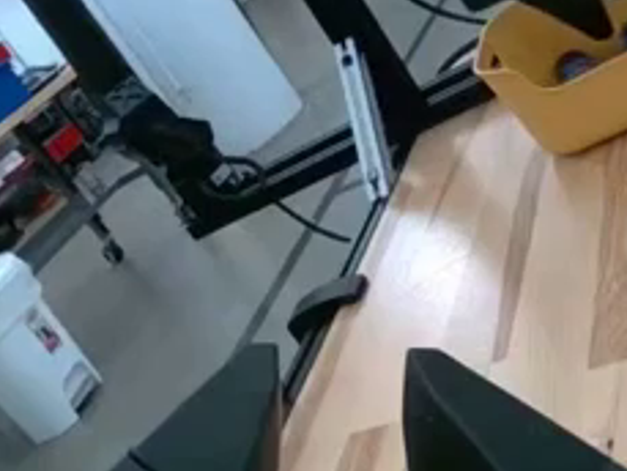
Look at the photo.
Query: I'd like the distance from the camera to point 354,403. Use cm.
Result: roughly 49.3 centimeters
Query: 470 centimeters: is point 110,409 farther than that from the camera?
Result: nope
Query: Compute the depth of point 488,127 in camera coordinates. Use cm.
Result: roughly 72.6 centimeters
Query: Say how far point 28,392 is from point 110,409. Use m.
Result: roughly 0.297 meters
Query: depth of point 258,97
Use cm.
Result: roughly 542.2 centimeters
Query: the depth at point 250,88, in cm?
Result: roughly 538.8 centimeters
